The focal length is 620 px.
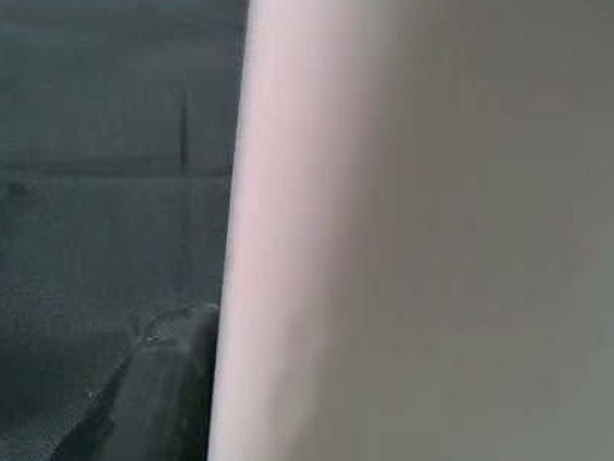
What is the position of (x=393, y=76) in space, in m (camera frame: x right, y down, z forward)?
(0.007, -0.012, 0.048)

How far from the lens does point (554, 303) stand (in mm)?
57

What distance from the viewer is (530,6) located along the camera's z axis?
44 mm

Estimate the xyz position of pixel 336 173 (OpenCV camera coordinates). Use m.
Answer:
(0.003, -0.005, 0.054)

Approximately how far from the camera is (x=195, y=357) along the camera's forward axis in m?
0.07

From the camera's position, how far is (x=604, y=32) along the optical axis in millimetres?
44

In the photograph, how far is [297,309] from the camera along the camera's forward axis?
6.0 cm

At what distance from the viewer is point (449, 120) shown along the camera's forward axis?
1.91 inches

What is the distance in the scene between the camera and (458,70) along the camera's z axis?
0.05 m

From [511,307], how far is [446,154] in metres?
0.02

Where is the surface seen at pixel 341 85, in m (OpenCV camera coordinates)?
(0.003, -0.012, 0.051)

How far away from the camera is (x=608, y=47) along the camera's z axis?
0.145 feet

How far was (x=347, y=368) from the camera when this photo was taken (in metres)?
0.06

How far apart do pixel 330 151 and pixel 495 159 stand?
1.4 cm

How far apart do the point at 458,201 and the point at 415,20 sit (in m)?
0.02
